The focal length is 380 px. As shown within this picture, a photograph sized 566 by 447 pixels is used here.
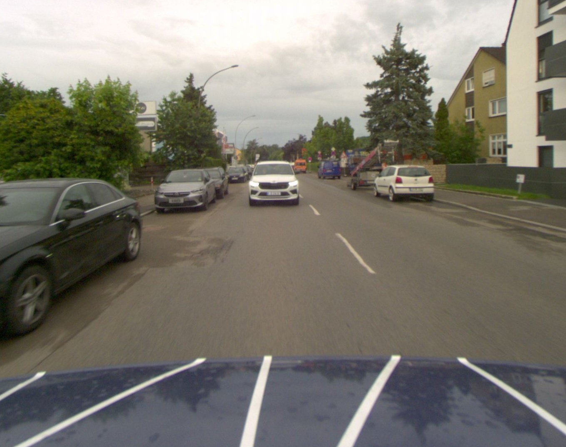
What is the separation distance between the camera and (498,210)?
12561 mm

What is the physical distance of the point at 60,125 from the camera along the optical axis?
39.9 ft

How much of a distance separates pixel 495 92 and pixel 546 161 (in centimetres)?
1314

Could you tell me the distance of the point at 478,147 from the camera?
31281mm

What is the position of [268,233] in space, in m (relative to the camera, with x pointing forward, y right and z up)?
(9.11, -0.39, -0.20)

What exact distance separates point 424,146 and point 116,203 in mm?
26465

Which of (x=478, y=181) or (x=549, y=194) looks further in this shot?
(x=478, y=181)

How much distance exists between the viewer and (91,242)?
483cm

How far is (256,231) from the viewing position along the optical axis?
9352 mm

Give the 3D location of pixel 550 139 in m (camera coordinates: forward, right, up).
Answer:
(16.70, 11.68, 3.75)

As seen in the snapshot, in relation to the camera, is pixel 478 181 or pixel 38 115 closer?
pixel 38 115

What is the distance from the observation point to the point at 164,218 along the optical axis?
1208 cm

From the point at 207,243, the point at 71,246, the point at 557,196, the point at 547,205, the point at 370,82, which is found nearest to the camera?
the point at 71,246

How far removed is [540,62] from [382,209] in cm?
1327

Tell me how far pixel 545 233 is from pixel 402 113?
66.8 ft

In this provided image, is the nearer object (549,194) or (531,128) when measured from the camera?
(549,194)

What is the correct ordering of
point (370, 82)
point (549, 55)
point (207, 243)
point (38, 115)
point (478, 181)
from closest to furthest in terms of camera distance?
1. point (207, 243)
2. point (38, 115)
3. point (549, 55)
4. point (478, 181)
5. point (370, 82)

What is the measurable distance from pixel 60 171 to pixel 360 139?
55.2 meters

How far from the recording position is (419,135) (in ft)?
92.8

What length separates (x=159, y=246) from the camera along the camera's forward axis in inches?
309

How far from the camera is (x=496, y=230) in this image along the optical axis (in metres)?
9.43

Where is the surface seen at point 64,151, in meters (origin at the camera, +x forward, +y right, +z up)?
(12.19, -7.38, 2.41)

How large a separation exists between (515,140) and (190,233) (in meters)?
20.2
